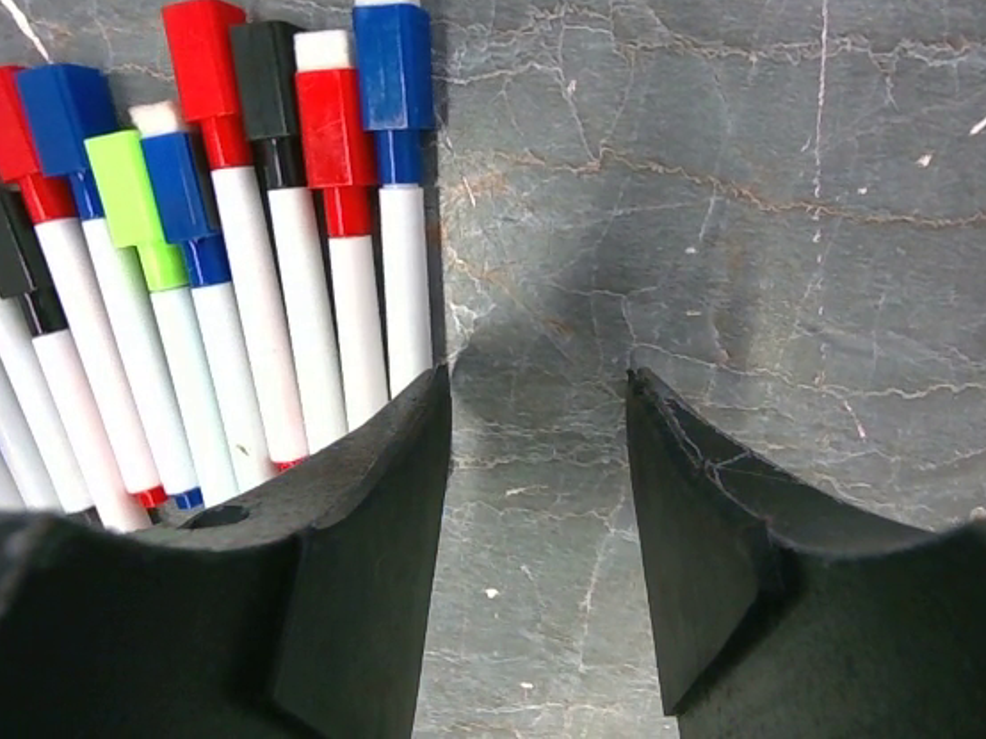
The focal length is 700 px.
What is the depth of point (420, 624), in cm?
11.1
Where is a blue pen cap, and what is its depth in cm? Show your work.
Location: (392, 34)
Opposite edges: (390, 6), (396, 129)
Span in the image = √((396 - 390)² + (129 - 6)²) = 123 px
Physical span ≈ 2.3 cm
Depth = focal length × physical span / span in the image = 700 × 2.3 / 123 = 13.1 cm
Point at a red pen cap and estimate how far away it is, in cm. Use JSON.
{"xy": [198, 25], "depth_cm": 13.9}
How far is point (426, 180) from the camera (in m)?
0.15
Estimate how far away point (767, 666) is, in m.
0.06
